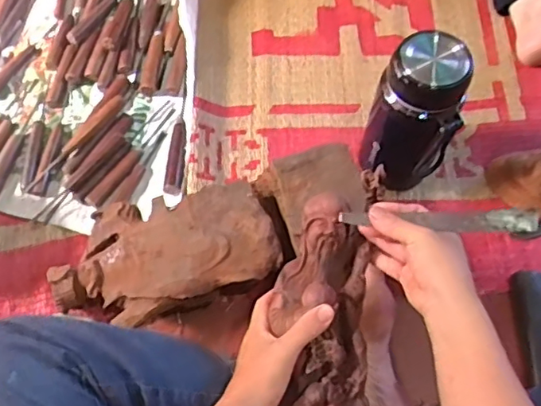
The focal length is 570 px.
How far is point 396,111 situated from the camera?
65.5 cm

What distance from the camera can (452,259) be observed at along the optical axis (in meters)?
0.488

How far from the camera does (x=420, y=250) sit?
49.2cm

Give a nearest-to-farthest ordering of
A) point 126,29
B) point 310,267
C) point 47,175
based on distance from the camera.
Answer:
point 310,267, point 47,175, point 126,29

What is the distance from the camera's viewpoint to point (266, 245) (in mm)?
648

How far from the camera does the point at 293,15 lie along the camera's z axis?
90.4 centimetres

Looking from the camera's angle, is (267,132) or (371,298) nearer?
(371,298)

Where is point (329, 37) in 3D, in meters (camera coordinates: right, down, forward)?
(0.092, -0.258, 0.888)

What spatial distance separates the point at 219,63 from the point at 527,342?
565mm

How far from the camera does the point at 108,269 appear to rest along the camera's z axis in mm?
640

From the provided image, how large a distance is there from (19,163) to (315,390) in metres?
0.530

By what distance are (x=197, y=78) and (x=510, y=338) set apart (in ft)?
1.790

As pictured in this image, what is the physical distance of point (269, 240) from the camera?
649mm

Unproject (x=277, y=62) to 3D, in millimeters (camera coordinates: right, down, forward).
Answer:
(10, -215, 868)

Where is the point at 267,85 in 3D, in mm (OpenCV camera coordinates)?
(-4, -176, 850)

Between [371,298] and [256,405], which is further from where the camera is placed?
[371,298]

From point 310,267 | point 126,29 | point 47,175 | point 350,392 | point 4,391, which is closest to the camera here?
point 4,391

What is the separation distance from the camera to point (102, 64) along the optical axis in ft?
2.739

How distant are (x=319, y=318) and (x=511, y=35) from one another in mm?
626

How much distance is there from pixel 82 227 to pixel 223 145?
0.221m

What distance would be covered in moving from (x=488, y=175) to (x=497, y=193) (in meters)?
0.028

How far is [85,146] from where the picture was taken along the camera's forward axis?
77.5cm

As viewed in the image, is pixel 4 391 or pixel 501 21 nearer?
pixel 4 391
